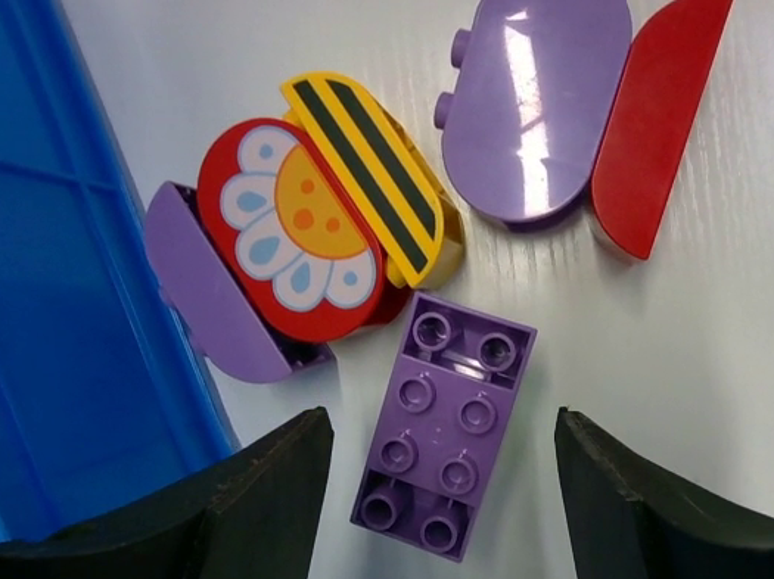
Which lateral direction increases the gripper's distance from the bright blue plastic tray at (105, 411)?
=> right
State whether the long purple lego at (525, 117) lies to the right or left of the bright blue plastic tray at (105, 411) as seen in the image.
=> right
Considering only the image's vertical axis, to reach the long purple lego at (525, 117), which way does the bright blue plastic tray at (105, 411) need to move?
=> up
